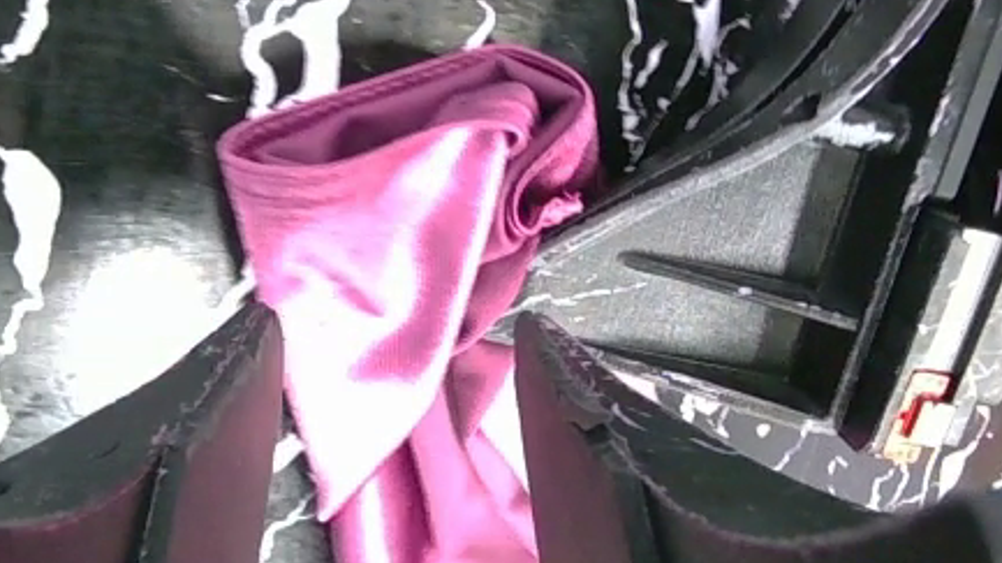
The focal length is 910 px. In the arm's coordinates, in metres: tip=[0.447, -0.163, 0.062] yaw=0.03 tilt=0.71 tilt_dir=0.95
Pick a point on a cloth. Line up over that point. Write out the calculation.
Cloth: at (394, 200)
Going straight down, the gripper lands at: (343, 279)
Gap right in the image ≈ 0.008 m
Gap up in the image ≈ 0.016 m
Image right, in the arm's axes = (cos(yaw), sin(yaw)) = (cos(0.03), sin(0.03)) = (1.000, 0.030)
Image up, in the arm's axes = (-sin(yaw), cos(yaw)) = (-0.030, 1.000)
Move = gap right * image right + gap up * image up = 0.008 * (1.000, 0.030) + 0.016 * (-0.030, 1.000) = (0.008, 0.016) m
New position = tip + move = (0.447, -0.163) + (0.008, 0.016) = (0.455, -0.147) m
Distance to move = sqrt(0.008^2 + 0.016^2) = 0.018 m
Already lined up (within 0.02 m)? 0.018 < 0.02, so yes
